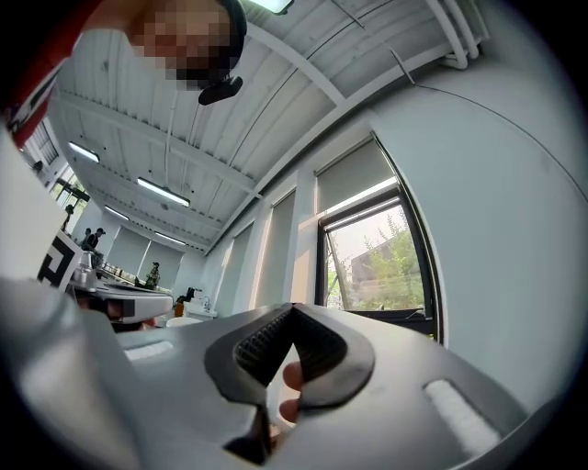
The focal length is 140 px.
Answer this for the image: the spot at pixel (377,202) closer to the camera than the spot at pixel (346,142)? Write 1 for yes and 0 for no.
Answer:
1
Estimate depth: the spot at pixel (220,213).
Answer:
305 centimetres
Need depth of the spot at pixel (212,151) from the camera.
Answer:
165 centimetres
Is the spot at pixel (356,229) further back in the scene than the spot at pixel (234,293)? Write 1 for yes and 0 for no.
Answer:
0
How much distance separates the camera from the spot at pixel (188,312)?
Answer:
178 centimetres
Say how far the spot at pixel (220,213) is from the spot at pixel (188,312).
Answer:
219 centimetres
